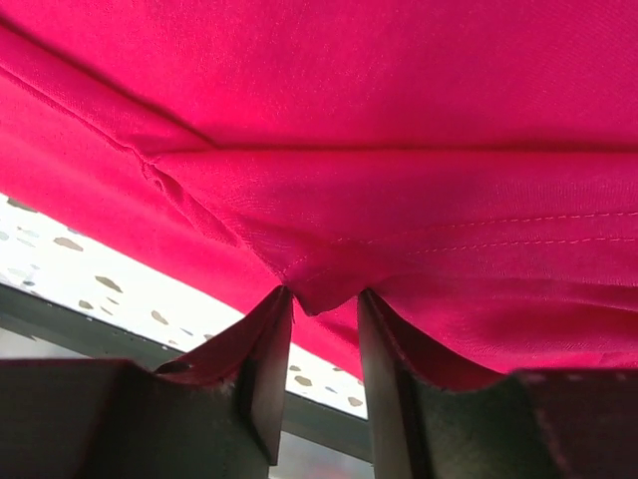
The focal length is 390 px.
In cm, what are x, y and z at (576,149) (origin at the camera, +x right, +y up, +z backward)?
(5.9, 2.3, -9.2)

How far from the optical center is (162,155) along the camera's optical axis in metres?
0.123

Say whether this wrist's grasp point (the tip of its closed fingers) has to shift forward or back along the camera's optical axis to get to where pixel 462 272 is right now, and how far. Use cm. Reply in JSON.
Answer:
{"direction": "back", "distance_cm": 3.1}

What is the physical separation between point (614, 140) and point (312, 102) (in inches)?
2.84

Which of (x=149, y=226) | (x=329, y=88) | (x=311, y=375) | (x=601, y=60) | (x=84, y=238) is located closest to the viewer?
(x=601, y=60)

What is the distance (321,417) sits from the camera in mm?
331

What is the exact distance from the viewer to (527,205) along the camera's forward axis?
0.101 m

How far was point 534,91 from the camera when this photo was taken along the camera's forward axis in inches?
3.34

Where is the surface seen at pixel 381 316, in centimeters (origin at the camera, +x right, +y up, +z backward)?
(1.5, -1.9, -10.7)

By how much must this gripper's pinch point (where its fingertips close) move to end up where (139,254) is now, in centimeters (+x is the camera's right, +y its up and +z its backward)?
(-8.7, 1.4, -3.5)

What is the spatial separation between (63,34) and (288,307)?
4.04 inches

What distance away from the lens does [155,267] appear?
188 millimetres

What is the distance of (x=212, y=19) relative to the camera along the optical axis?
0.309 ft

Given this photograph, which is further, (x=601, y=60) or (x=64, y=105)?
(x=64, y=105)

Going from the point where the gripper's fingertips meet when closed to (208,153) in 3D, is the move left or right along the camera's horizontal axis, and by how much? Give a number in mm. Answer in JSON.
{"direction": "left", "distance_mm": 35}

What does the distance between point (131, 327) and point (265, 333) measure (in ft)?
0.841

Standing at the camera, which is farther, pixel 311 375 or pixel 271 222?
pixel 311 375

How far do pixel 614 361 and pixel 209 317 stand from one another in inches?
8.07

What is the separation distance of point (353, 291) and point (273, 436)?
2.29 inches

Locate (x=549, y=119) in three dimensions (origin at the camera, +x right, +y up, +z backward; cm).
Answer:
(5.1, 2.9, -8.9)

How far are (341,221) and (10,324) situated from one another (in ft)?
1.427

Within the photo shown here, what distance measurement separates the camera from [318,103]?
0.103 meters

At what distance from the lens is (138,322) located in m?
0.292

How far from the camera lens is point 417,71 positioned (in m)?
0.090

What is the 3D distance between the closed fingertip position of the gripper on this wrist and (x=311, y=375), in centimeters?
14.0

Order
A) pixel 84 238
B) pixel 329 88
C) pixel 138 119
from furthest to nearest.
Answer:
pixel 84 238 → pixel 138 119 → pixel 329 88

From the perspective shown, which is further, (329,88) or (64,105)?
(64,105)
